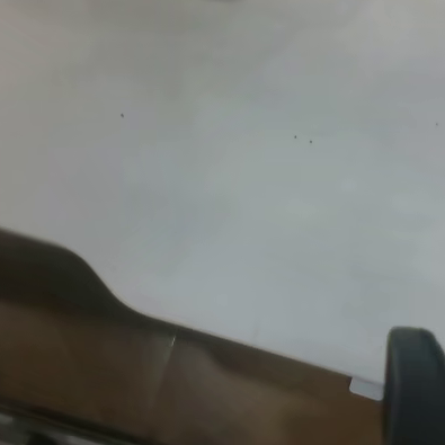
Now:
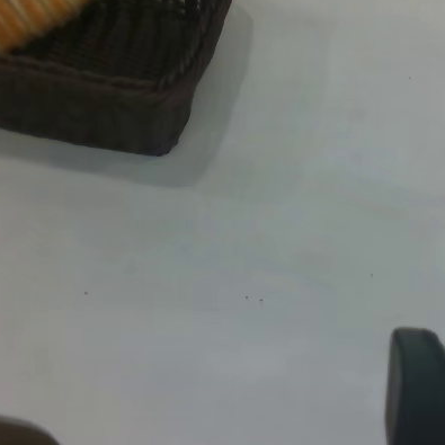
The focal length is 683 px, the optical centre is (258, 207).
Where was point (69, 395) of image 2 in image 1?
[105, 224]
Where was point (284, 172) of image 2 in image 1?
out of view
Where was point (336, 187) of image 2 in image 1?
[412, 14]
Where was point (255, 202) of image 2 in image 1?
[315, 25]
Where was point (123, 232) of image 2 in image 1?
[165, 50]
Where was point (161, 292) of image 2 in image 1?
[204, 123]
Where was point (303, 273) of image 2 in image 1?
[362, 114]
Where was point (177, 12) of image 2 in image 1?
out of view
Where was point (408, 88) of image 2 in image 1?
out of view
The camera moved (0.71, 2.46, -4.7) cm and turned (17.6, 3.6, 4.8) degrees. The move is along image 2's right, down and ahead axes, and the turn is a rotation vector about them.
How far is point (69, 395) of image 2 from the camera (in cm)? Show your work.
Match in image 1: (105, 224)
Lens distortion: small
Without the rotation = (105, 224) rotated by (-17.6, -3.6, -4.8) degrees = (59, 461)
Parallax in y = 461 - 395 = 66 px
Pixels from centre = 461 - 207 = 254 px
Depth = (focal length × move down - pixels from centre × move ahead) / parallax = (683 × 2.46 - 254 × (-4.7)) / 66 = (1680.18 - (-1193.8)) / 66 = 2873.98 / 66 = 43.5 cm
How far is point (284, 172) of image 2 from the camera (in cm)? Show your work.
Match in image 1: out of view, so can't triangulate
Estimated depth ≈ 51.8 cm
